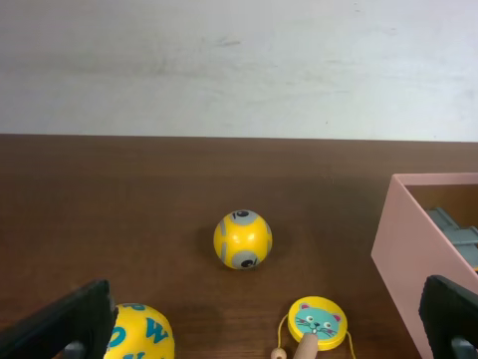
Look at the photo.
If the gripper drifted off the lettered ball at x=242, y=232 and ended up over the cat-face rattle drum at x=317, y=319, which way did it drift, right or left? -> right
A crop window starts centred on the image; to move it farther from the cat-face rattle drum, should it slide left or right? -> left
